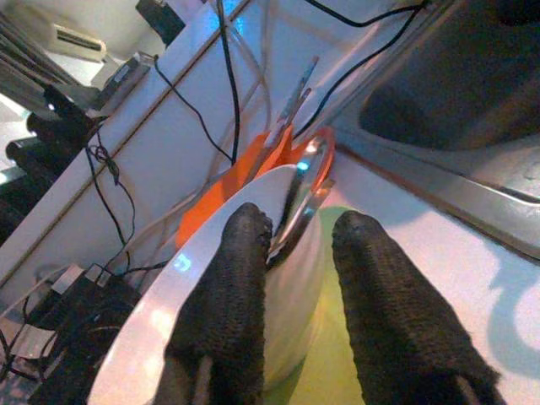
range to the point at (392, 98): 44.5 cm
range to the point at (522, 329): 11.3 cm
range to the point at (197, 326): 6.1 cm
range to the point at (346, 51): 51.7 cm
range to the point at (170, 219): 58.5 cm
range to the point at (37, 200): 60.7 cm
